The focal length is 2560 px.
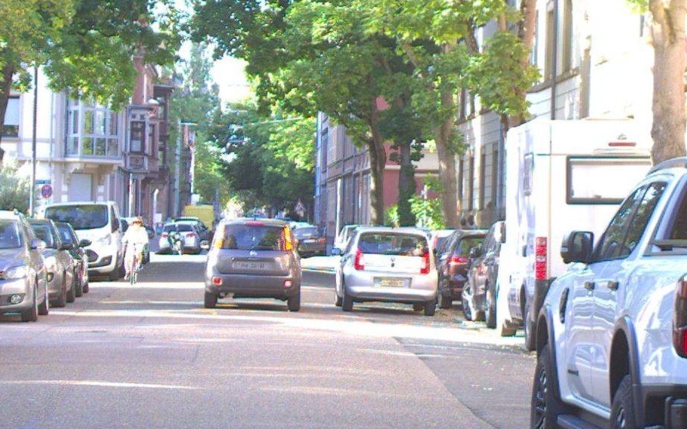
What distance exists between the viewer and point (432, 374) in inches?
1005

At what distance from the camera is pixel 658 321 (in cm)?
1195

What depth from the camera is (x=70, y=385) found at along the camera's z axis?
71.7ft

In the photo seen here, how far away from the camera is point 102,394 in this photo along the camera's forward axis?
20986 millimetres

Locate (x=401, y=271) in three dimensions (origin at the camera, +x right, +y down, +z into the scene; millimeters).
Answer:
(987, 974, 43708)

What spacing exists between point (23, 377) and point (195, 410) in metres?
3.96

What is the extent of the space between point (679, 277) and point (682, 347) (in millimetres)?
474

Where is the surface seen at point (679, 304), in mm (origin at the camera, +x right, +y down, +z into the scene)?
(1517, 405, 11611)

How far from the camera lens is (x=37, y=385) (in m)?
22.0

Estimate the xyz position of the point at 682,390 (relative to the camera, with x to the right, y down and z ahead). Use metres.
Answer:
(1.48, 0.76, 11.25)

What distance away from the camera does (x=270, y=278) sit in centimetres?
4178

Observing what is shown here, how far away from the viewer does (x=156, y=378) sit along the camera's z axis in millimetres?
22870

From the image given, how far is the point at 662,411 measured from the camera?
1167 cm

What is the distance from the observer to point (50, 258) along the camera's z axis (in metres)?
35.6
